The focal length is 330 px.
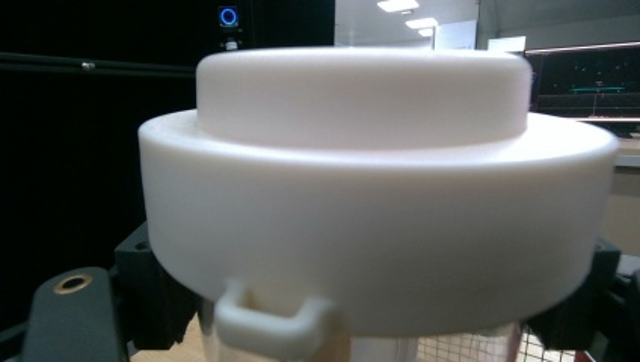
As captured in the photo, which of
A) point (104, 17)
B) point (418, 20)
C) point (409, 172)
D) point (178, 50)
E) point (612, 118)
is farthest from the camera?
point (418, 20)

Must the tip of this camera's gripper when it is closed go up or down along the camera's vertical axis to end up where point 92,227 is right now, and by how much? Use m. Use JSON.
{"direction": "down", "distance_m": 0.129}

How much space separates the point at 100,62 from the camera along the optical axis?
2.882 feet

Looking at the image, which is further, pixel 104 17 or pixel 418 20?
pixel 418 20

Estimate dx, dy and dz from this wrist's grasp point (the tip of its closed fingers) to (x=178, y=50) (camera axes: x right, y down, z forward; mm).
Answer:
(-485, -448, 994)

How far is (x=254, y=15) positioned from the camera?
126.2 centimetres

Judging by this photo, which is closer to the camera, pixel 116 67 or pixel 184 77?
pixel 116 67

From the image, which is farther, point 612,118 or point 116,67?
point 612,118

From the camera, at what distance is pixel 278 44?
1.34 m

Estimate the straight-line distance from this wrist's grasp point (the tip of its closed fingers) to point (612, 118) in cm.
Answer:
193.9

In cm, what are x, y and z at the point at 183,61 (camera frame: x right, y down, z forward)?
(-47.0, -41.4, 113.0)

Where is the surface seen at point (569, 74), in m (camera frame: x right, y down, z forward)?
(1.190, -0.504, 1.546)

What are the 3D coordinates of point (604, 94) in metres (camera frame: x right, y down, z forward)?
(1.314, -0.399, 1.501)

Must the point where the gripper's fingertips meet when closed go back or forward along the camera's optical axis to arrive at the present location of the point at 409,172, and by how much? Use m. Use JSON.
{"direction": "back", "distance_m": 0.064}

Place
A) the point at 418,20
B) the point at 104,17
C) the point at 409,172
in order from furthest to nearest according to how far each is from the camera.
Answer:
the point at 418,20, the point at 104,17, the point at 409,172

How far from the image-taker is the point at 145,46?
39.12 inches

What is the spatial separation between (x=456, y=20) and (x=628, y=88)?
2.00 m

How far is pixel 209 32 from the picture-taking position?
3.967ft

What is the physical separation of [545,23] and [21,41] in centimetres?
338.1

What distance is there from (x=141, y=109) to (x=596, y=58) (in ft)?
6.31

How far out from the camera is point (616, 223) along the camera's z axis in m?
1.25

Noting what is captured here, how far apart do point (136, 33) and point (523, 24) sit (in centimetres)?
304.8

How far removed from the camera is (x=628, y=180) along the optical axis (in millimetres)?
1206

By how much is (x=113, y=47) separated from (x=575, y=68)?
189.3cm

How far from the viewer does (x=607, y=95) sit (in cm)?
149.8

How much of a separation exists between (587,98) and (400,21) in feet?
7.17

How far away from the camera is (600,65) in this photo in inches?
58.73
